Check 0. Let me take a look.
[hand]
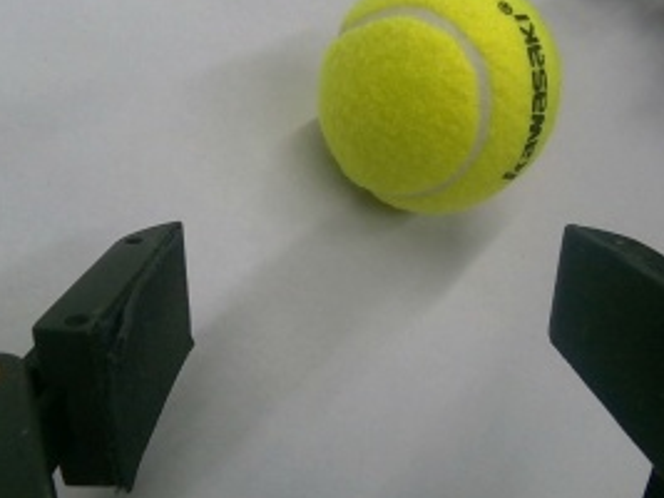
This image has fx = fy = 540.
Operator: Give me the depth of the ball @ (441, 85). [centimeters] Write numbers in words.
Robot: thirteen centimetres
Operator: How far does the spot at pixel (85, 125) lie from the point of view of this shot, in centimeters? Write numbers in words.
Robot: fifteen centimetres
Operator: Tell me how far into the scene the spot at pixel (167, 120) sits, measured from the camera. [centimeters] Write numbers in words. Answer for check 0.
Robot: sixteen centimetres
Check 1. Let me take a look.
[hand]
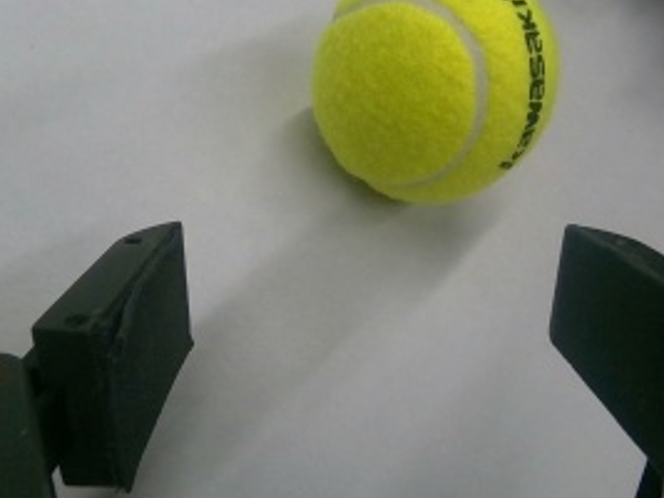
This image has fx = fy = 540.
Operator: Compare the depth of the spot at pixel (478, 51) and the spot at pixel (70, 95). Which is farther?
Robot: the spot at pixel (70, 95)
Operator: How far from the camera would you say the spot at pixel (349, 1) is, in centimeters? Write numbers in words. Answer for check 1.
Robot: fourteen centimetres
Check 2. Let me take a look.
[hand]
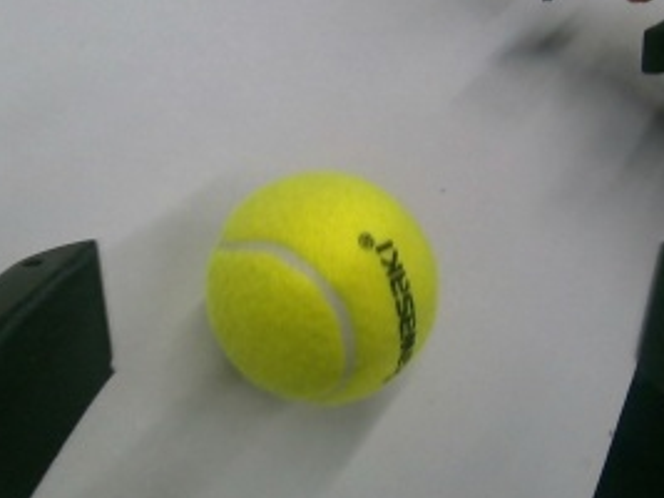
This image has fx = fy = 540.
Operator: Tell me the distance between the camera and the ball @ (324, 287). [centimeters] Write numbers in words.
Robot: thirteen centimetres
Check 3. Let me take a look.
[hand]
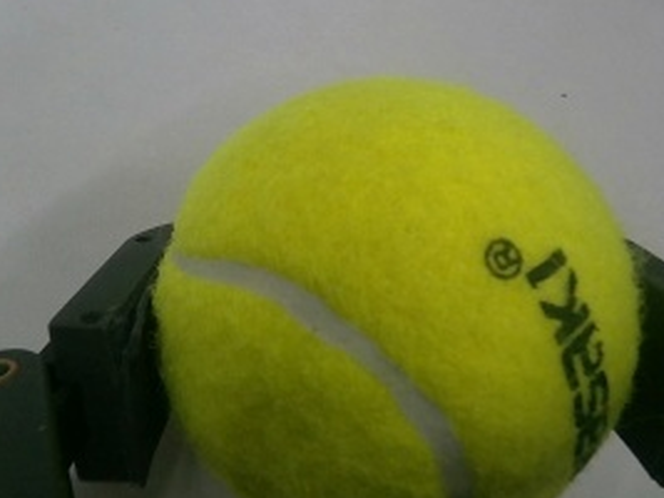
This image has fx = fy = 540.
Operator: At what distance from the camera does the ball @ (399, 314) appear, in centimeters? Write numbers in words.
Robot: four centimetres
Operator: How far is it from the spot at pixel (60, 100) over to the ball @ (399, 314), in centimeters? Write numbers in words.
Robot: ten centimetres
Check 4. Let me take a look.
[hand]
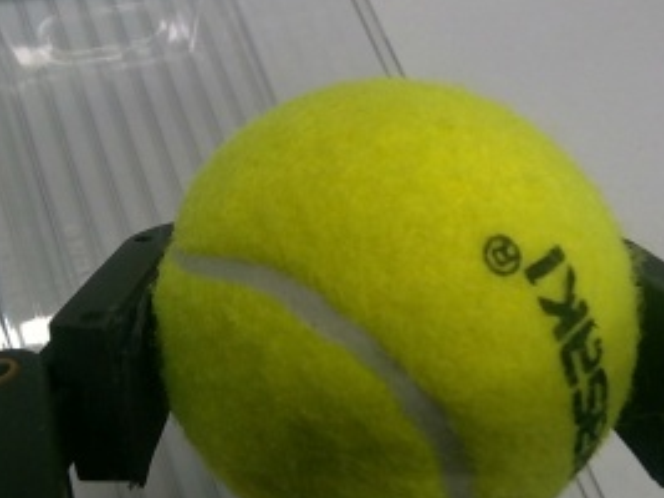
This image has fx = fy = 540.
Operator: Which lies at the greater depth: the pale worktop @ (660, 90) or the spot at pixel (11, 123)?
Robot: the pale worktop @ (660, 90)
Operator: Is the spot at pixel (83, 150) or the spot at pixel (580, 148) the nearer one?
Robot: the spot at pixel (83, 150)
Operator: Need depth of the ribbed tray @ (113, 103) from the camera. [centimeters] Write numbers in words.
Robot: twenty centimetres
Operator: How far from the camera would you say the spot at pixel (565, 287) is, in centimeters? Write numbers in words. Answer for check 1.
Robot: ten centimetres
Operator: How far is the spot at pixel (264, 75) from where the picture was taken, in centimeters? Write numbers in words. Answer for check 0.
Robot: eighteen centimetres
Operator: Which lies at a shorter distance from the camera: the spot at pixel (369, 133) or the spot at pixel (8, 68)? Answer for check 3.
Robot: the spot at pixel (369, 133)
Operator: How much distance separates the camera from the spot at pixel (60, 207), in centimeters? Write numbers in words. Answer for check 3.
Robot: eleven centimetres
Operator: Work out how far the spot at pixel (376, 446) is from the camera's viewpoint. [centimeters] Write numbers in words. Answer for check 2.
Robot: eighteen centimetres
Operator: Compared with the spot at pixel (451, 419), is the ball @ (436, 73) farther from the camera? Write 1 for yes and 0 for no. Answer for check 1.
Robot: 0
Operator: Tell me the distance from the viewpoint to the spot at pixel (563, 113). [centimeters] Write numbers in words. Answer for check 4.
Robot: twenty-five centimetres
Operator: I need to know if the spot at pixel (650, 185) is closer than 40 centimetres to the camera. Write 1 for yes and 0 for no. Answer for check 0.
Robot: 1
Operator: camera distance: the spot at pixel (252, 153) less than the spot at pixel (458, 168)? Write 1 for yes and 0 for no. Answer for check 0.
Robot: 0
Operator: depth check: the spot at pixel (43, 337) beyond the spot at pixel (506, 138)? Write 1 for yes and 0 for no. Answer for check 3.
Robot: 1
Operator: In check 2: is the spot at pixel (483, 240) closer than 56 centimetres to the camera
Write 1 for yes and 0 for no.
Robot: 1
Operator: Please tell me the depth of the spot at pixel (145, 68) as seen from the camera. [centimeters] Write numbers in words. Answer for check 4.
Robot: twenty centimetres
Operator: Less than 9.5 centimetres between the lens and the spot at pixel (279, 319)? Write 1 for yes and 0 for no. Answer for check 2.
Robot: 0
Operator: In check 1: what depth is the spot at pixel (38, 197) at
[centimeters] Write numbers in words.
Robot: thirteen centimetres
